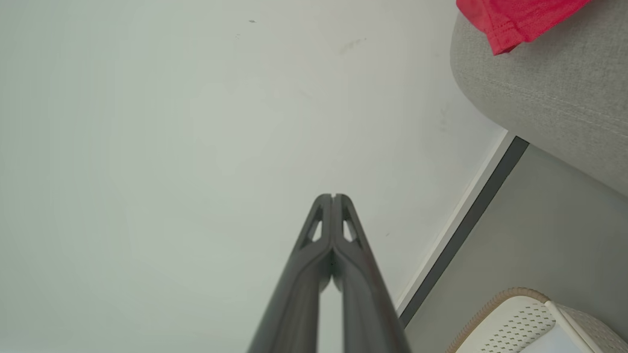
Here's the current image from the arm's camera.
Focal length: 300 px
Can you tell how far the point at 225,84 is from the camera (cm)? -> Its depth is about 52.9 cm.
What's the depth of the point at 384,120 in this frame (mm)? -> I'd say 565 mm.
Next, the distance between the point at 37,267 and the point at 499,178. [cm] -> roughly 107.2 cm
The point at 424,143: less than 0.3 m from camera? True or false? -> false
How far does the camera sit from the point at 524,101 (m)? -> It's roughly 0.248 m from the lens.
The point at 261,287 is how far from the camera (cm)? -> The camera is 73.5 cm from the point at 261,287.
